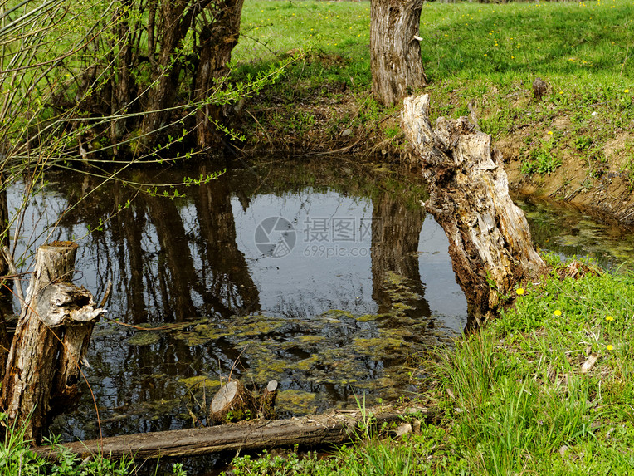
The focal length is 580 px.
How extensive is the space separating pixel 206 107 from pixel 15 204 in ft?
12.8

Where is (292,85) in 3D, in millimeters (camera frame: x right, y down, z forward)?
(-518, -3231, 12377)

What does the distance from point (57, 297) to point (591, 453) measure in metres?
2.97

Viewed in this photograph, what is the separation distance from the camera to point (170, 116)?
11.1 meters

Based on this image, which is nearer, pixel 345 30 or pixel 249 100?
pixel 249 100

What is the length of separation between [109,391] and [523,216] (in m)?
3.59

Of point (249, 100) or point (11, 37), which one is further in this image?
point (249, 100)

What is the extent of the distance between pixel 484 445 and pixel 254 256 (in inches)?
164

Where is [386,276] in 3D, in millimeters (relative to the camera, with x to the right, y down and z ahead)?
(753, 415, 6353)

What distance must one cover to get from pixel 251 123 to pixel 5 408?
8.92m

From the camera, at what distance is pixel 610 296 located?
4275mm

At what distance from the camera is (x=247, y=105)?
39.2 ft

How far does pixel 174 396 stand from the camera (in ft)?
14.1

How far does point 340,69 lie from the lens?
42.6 ft

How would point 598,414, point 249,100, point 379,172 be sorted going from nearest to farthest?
1. point 598,414
2. point 379,172
3. point 249,100

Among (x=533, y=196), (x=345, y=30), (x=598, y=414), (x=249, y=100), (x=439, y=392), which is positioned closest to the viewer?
(x=598, y=414)

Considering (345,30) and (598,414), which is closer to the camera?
(598,414)

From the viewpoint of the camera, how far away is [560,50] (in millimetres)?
12712

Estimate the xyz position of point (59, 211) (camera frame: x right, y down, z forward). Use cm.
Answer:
(-359, -37, 815)

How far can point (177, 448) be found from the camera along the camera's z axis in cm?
344

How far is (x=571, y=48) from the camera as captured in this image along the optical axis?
12773 millimetres

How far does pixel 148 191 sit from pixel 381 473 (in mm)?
3245

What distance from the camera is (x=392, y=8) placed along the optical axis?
1103cm
